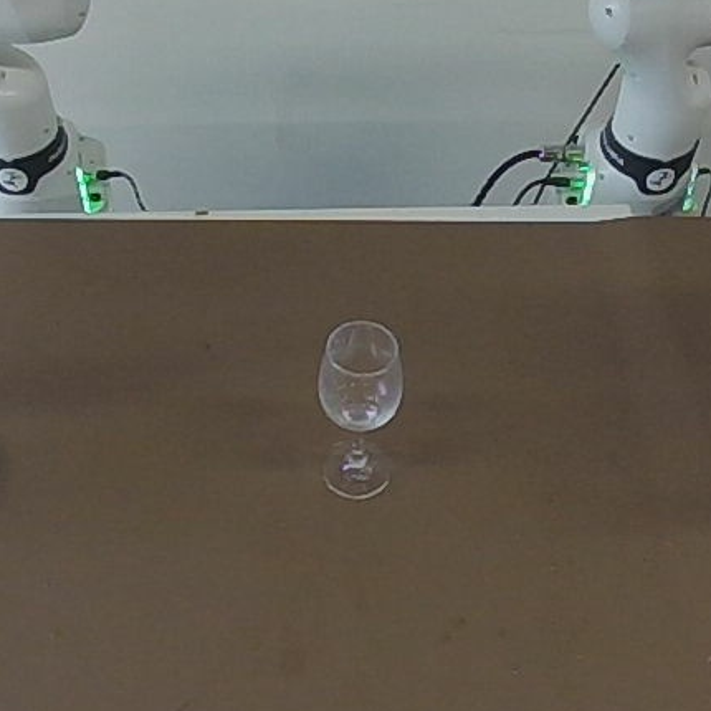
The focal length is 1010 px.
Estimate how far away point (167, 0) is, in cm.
167.9
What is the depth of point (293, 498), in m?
1.01
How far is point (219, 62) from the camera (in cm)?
177.1
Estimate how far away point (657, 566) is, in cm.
98.2
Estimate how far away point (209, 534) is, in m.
0.99
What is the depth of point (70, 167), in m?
1.32
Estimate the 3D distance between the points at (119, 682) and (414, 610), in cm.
27.5
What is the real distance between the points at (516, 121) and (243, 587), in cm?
127.0
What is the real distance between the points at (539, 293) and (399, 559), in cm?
39.1
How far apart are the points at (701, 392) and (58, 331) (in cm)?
71.2
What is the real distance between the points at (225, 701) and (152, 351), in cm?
41.1
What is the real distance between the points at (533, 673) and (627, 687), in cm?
8.4
